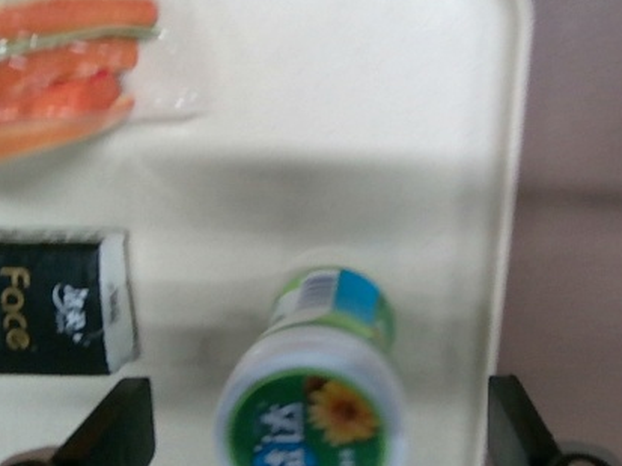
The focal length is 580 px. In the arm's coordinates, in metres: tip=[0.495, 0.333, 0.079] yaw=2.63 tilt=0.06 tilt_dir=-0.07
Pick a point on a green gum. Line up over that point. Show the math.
Green gum: pixel (314, 420)
Going straight down, the gripper lands at: (326, 378)
Gap right in the image ~ -0.003 m
Gap up in the image ~ -0.012 m
Image right, in the arm's axes = (cos(yaw), sin(yaw)) = (cos(2.63), sin(2.63)) = (-0.872, 0.490)
Image up, in the arm's axes = (-sin(yaw), cos(yaw)) = (-0.490, -0.872)
Move = gap right * image right + gap up * image up = -0.003 * (-0.872, 0.490) + (-0.012) * (-0.490, -0.872) = (0.008, 0.009) m
Target = tip + move = (0.495, 0.333) + (0.008, 0.009) = (0.503, 0.342) m
Distance to move = sqrt(0.008**2 + 0.009**2) = 0.012 m
Lined up to begin with (within 0.02 m)? 0.012 < 0.02, so yes
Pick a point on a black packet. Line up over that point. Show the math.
Black packet: pixel (24, 300)
Going straight down, the gripper lands at: (326, 378)
Gap right in the image ~ -0.118 m
Gap up in the image ~ 0.004 m
Image right, in the arm's axes = (cos(yaw), sin(yaw)) = (cos(2.63), sin(2.63)) = (-0.872, 0.490)
Image up, in the arm's axes = (-sin(yaw), cos(yaw)) = (-0.490, -0.872)
Move = gap right * image right + gap up * image up = -0.118 * (-0.872, 0.490) + 0.004 * (-0.490, -0.872) = (0.101, -0.061) m
Target = tip + move = (0.495, 0.333) + (0.101, -0.061) = (0.596, 0.272) m
Distance to move = sqrt(0.101**2 + (-0.061)**2) = 0.118 m
Lined up to begin with (within 0.02 m)? 0.118 >= 0.02, so no
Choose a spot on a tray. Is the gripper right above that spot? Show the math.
Tray: pixel (371, 49)
Going straight down, the gripper lands at: (326, 378)
Gap right in the image ~ 0.011 m
Gap up in the image ~ 0.093 m
Image right, in the arm's axes = (cos(yaw), sin(yaw)) = (cos(2.63), sin(2.63)) = (-0.872, 0.490)
Image up, in the arm's axes = (-sin(yaw), cos(yaw)) = (-0.490, -0.872)
Move = gap right * image right + gap up * image up = 0.011 * (-0.872, 0.490) + 0.093 * (-0.490, -0.872) = (-0.055, -0.076) m
Target = tip + move = (0.495, 0.333) + (-0.055, -0.076) = (0.440, 0.257) m
Distance to move = sqrt((-0.055)**2 + (-0.076)**2) = 0.094 m
Lined up (within 0.02 m)? 0.094 >= 0.02, so no
